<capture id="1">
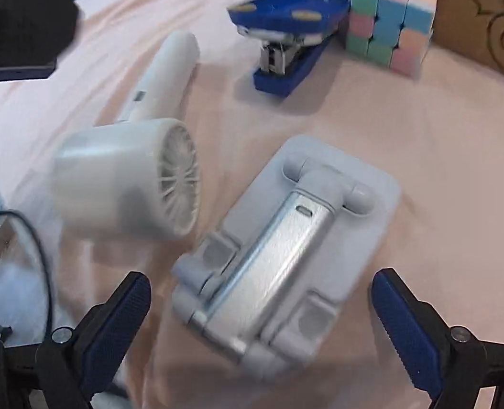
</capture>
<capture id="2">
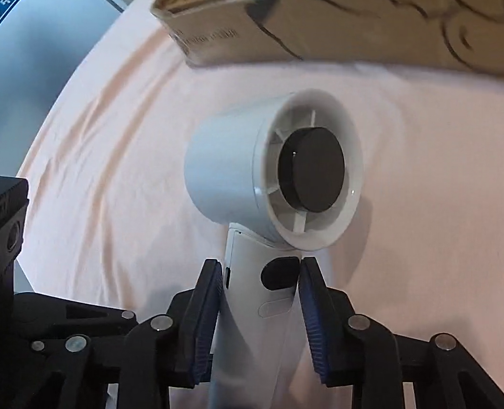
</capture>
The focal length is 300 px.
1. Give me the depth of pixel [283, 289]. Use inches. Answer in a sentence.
The range from the camera to pixel [283, 289] is 4 in.
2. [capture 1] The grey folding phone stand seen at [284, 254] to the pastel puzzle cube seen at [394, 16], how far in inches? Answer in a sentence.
A straight line from the grey folding phone stand seen at [284, 254] to the pastel puzzle cube seen at [394, 16] would be 6 in long.
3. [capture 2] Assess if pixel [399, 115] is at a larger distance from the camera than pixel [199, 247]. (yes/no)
no
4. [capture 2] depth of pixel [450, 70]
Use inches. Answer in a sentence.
From where the picture was taken, pixel [450, 70] is about 7 in away.
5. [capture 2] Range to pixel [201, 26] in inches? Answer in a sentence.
The picture puts pixel [201, 26] at a depth of 10 in.
